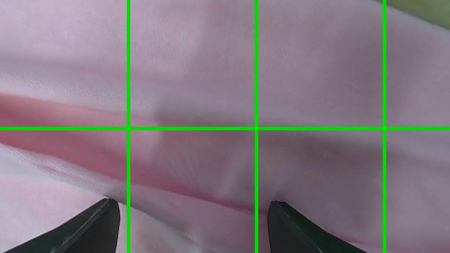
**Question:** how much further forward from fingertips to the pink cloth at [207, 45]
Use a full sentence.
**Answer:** Measured along the approach axis, the fingertips are short of the pink cloth at [207, 45] by 47 millimeters.

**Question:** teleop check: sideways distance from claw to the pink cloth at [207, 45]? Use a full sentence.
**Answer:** Taken left-right from the claw, the pink cloth at [207, 45] is located 6 millimeters right.

